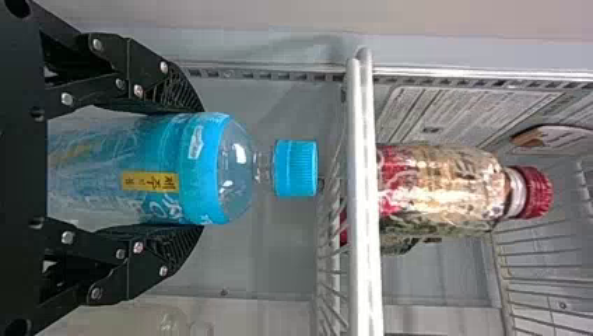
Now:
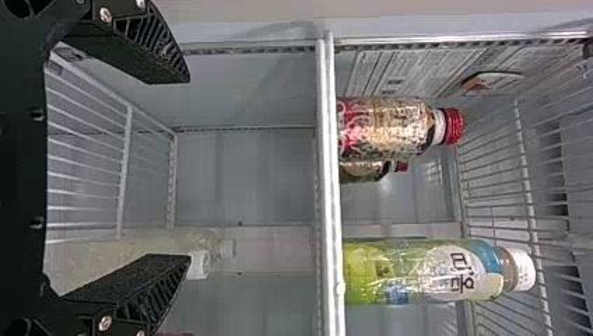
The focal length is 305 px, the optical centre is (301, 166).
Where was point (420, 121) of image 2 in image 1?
[494, 183]
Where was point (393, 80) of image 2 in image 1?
[430, 127]
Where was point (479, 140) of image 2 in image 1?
hidden
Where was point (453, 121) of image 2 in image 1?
[538, 186]
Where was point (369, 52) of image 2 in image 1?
[409, 88]
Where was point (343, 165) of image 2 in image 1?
hidden
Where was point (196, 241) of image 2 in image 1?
[156, 327]
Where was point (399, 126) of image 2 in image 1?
[464, 190]
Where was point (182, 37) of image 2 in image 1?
[162, 48]
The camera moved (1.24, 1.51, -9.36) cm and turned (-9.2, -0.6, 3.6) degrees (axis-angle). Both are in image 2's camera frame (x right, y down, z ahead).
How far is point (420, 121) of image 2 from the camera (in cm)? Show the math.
In image 1: (494, 183)
Lens distortion: small
Corrected for the turn = (494, 183) rotated by (9.2, 0.6, -3.6) degrees = (499, 121)
Parallax in x = 499 - 420 = 79 px
Pixels from centre = 499 - 301 = 198 px
Depth = (focal length × move right - pixels from centre × move ahead) / parallax = (305 × 1.24 - 198 × (-9.36)) / 79 = (378.2 - (-1853.28)) / 79 = 2231.48 / 79 = 28.2 cm
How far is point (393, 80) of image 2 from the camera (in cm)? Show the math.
In image 1: (430, 127)
Lens distortion: small
Corrected for the turn = (430, 127) rotated by (9.2, 0.6, -3.6) degrees = (434, 67)
Parallax in x = 434 - 393 = 41 px
Pixels from centre = 434 - 301 = 133 px
Depth = (focal length × move right - pixels from centre × move ahead) / parallax = (305 × 1.24 - 133 × (-9.36)) / 41 = (378.2 - (-1244.88)) / 41 = 1623.08 / 41 = 39.6 cm
